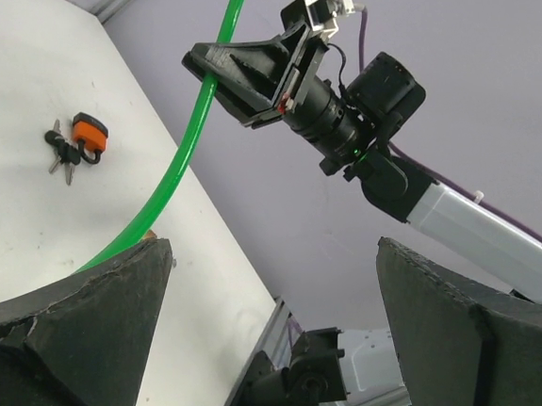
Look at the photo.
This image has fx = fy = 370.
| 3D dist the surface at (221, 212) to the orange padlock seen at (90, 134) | 0.37 meters. |
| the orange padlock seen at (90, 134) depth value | 0.48 meters. |
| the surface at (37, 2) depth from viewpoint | 0.58 meters. |
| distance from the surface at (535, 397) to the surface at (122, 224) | 0.47 meters. |
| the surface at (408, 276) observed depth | 0.11 meters. |
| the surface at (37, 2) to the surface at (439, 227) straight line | 0.68 meters. |
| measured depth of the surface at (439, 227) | 0.40 meters. |
